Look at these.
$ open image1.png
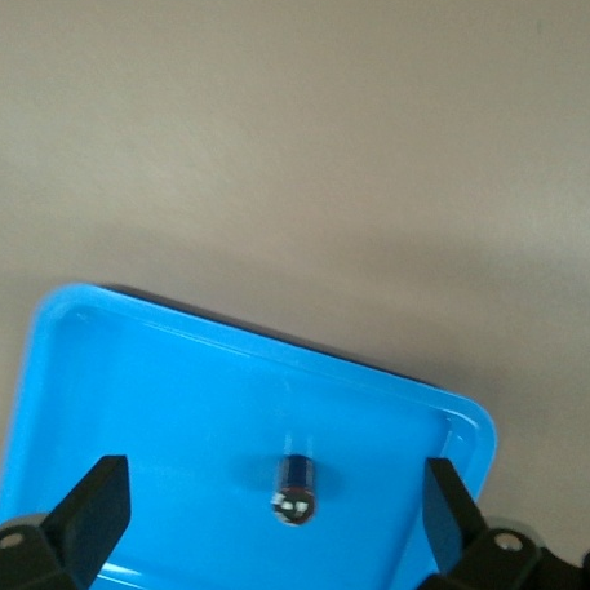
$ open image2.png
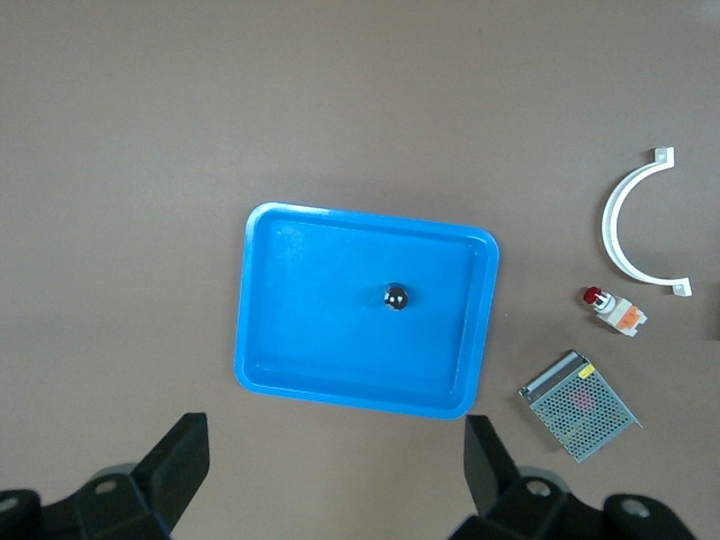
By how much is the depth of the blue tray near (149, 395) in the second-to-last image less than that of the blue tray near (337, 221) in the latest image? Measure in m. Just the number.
0.197
